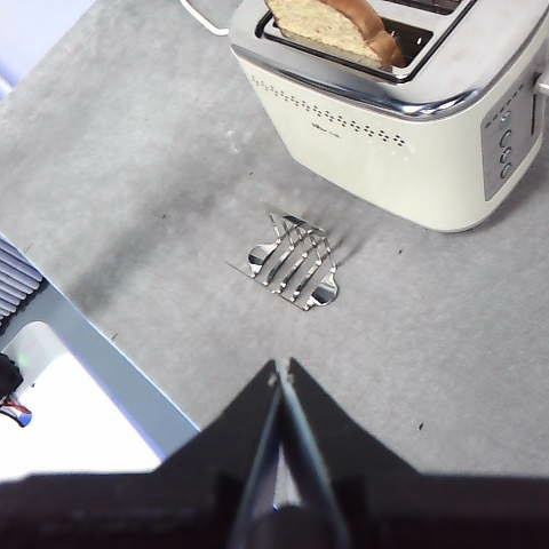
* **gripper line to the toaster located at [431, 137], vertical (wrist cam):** Up 1.2 in
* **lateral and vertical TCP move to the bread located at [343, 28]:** Right 1.7 in; up 4.0 in
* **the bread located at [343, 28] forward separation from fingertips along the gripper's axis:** 11.6 in
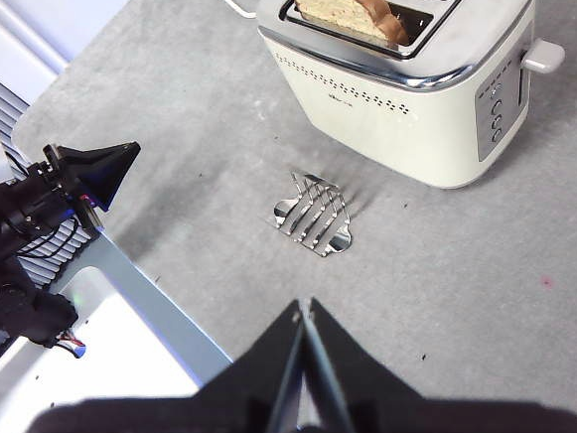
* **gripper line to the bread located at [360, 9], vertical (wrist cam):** Up 4.0 in
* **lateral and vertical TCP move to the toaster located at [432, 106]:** Right 4.0 in; up 1.2 in
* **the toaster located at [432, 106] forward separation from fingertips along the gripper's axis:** 10.4 in
